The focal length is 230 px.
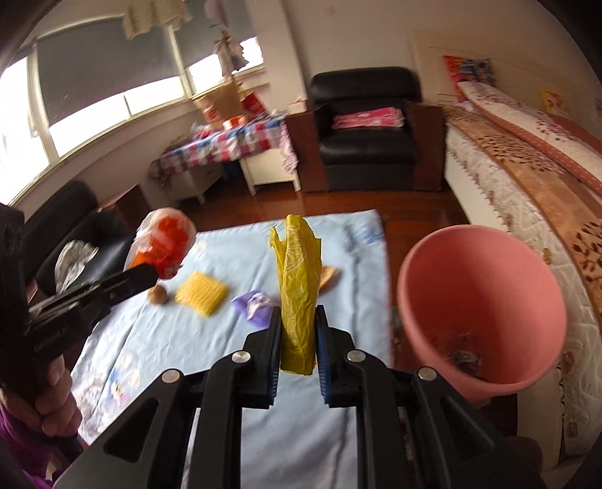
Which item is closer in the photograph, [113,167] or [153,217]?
[153,217]

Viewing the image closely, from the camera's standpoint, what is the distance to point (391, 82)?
4.027ft

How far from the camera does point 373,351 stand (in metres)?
0.20

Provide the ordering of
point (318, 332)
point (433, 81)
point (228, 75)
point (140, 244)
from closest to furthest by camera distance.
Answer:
point (318, 332), point (140, 244), point (433, 81), point (228, 75)

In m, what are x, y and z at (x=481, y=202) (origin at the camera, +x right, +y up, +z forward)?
(0.730, 0.213, 0.701)

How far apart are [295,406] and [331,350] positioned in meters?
0.14

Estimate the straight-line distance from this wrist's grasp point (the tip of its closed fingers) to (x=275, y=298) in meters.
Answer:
0.17

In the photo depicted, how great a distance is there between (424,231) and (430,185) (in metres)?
0.40

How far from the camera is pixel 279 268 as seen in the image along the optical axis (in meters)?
0.13

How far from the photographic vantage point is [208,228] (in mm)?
1531

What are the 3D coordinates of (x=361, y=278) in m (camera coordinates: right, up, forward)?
(0.075, -0.027, 0.274)

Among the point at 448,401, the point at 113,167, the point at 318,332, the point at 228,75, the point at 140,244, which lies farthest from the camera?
the point at 228,75

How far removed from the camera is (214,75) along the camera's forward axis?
67.65 inches

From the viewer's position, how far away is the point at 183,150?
4.923 ft

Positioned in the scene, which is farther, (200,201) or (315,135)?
(200,201)

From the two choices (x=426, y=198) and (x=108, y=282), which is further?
(x=426, y=198)

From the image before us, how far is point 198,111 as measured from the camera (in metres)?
2.00

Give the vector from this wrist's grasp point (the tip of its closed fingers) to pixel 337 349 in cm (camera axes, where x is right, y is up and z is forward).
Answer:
(1.4, -0.1, -4.2)

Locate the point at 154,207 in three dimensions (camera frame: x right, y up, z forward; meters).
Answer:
(-1.304, 0.441, 1.768)

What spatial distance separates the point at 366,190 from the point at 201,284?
1268 mm

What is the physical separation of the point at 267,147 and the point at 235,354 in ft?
4.95

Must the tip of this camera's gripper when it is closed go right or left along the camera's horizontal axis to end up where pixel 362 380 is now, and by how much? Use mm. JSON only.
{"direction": "right", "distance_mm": 21}

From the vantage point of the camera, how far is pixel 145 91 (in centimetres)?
139.2

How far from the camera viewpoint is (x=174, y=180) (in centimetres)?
175.4

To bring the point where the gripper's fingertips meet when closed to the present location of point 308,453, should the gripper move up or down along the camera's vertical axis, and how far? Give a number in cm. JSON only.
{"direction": "down", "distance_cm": 13.4}

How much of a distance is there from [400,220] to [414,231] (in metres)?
0.12

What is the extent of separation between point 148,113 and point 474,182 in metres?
2.38
